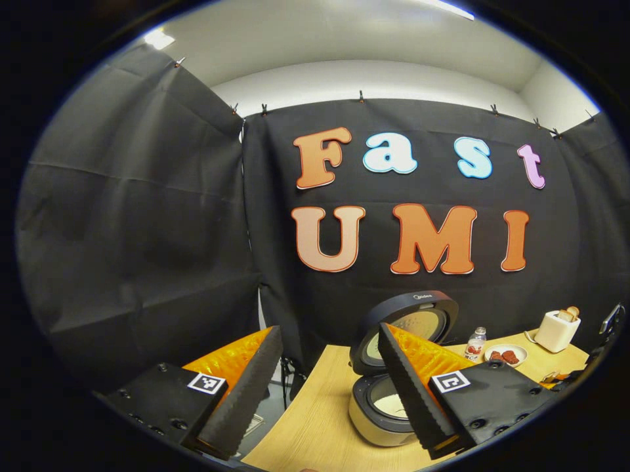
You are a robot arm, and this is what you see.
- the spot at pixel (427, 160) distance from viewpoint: 28.2 inches
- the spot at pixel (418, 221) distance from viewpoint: 28.6 inches
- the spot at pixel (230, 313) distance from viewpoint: 29.9 inches
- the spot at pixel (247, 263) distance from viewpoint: 38.1 inches
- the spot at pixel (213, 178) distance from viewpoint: 31.2 inches
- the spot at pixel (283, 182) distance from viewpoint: 38.0 inches
